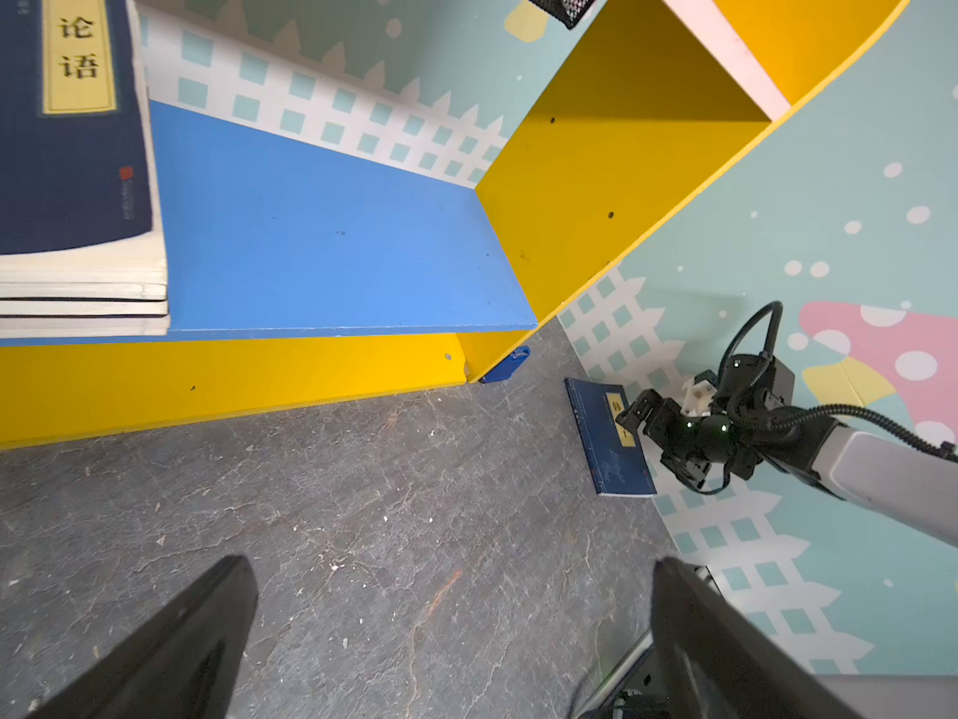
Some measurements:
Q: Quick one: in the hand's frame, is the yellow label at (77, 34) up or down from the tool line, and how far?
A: Up 13.2 cm
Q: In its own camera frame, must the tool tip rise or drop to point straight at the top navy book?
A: Up
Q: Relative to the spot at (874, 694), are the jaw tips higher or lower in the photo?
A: Higher
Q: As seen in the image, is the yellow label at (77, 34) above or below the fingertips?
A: Above
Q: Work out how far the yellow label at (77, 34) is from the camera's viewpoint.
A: ~21.5 cm
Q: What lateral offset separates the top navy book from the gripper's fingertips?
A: Left 19.7 cm
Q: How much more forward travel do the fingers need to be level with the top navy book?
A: ~13.4 cm
